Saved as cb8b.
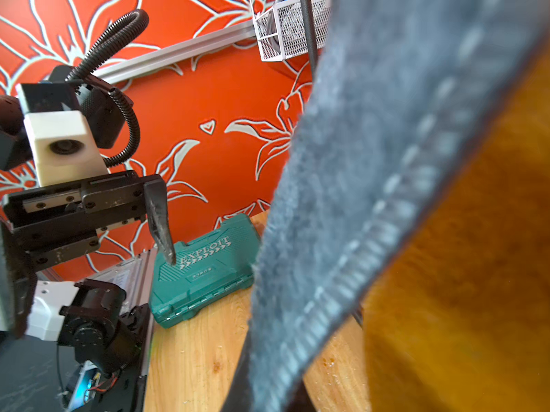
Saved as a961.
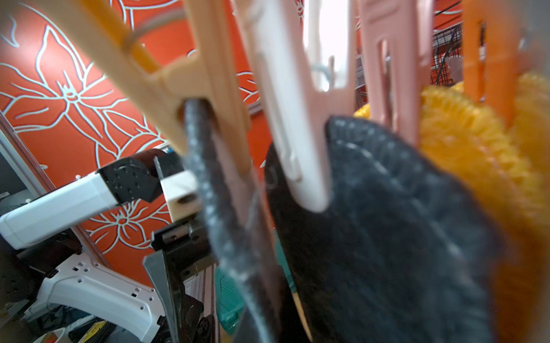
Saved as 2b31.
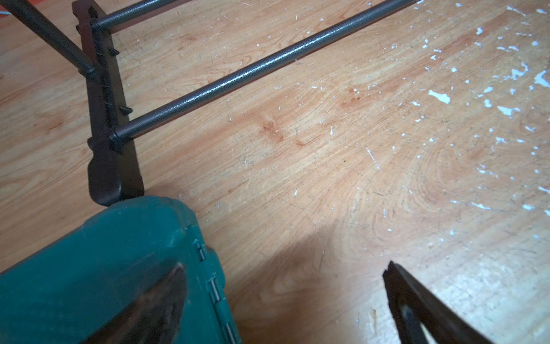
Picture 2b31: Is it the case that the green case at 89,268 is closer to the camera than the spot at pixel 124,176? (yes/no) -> Yes
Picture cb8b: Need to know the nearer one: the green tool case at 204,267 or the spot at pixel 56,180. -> It's the spot at pixel 56,180.
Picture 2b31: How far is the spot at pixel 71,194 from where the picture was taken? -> Depth: 7.4 inches.
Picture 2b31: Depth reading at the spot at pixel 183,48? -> 9.9 inches or so.
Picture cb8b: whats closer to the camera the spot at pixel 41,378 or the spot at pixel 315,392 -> The spot at pixel 315,392 is closest.
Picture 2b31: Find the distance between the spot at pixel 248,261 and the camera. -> Depth: 5.9 inches.
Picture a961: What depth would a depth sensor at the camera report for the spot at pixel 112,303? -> Around 13.3 inches.
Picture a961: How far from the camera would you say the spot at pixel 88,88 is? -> About 21.0 inches from the camera.
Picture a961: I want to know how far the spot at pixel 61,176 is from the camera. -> Roughly 21.6 inches from the viewpoint.
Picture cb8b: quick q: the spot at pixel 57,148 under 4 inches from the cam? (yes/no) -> No
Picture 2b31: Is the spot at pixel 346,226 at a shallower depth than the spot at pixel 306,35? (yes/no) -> Yes
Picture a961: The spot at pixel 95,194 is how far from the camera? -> The camera is 12.3 inches from the spot at pixel 95,194.
